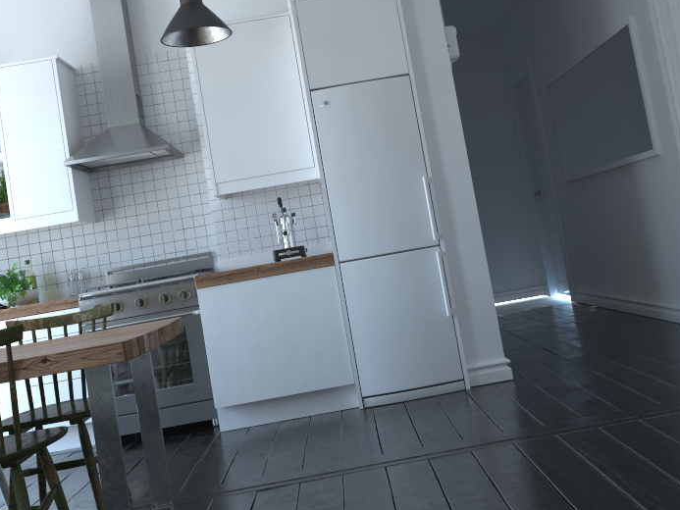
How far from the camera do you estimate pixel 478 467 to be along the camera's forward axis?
130 inches

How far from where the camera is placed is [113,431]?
288 centimetres

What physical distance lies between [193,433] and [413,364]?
133 cm

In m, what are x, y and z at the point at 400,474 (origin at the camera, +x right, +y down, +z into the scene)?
(0.23, 0.83, 3.39)

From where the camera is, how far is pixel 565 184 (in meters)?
8.08

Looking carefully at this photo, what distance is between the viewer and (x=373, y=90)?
485cm

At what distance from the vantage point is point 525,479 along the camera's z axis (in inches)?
120

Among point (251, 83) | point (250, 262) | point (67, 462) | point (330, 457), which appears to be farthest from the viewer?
point (250, 262)

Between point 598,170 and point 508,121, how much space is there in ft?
9.65

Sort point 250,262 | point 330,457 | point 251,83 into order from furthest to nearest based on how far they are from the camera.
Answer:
point 250,262 > point 251,83 > point 330,457

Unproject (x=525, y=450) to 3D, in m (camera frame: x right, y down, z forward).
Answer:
(0.72, 0.75, 3.40)

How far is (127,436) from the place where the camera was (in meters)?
5.34

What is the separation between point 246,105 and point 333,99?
623mm

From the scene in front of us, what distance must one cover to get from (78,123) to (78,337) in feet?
8.20

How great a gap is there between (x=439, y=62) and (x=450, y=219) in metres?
0.92

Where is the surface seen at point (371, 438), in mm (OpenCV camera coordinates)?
(147, 844, 4091)

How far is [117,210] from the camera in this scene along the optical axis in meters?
5.71

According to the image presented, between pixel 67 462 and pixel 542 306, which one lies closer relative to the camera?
pixel 67 462

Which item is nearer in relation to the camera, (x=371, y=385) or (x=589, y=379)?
(x=589, y=379)

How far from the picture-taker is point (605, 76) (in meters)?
6.35

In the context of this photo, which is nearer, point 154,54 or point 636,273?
point 154,54

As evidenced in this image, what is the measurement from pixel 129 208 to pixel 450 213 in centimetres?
216

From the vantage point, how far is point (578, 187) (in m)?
7.68
